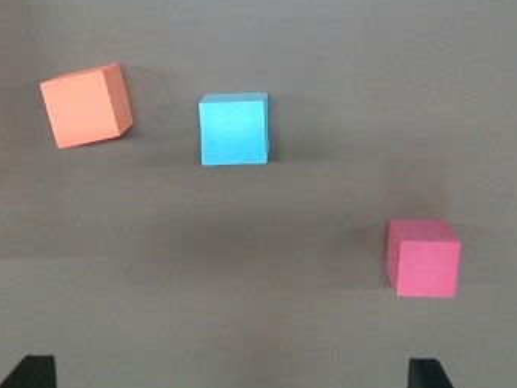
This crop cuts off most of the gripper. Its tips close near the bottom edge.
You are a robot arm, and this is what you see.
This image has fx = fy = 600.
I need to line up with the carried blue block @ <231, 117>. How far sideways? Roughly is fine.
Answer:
left: 3 cm
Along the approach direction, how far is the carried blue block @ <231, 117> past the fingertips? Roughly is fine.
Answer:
38 cm
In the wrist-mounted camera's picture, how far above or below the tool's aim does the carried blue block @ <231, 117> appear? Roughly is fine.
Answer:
up: 6 cm
